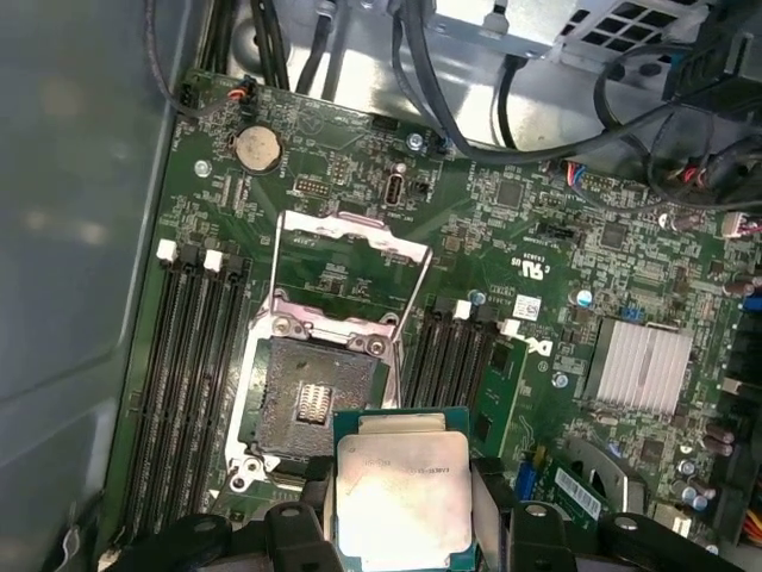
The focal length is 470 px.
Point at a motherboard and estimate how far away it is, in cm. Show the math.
Pixel: (564, 318)
Edges: (141, 308), (715, 413)
Apparent span = √((715 - 141)² + (413 - 308)²) = 584 px
Physical span ≈ 29.8 cm
Distance = focal length · physical span / apparent span = 470 · 29.8 / 584 = 24.0 cm
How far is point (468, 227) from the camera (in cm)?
23.2
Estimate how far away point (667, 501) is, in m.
0.252
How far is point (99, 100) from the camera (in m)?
0.155
